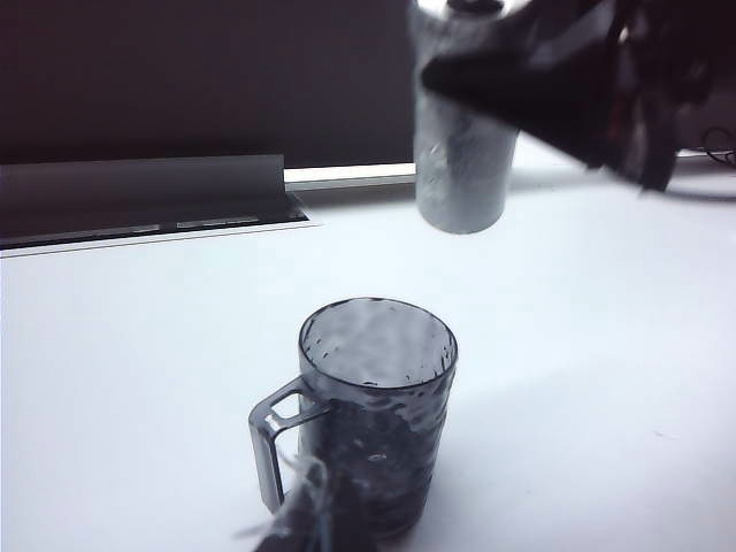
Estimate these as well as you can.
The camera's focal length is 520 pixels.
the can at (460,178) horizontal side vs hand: right
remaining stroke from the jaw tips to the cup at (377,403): 101 mm
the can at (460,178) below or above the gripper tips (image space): above
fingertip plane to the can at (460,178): 205 mm
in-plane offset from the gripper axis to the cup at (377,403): 8 mm right; 73 mm down
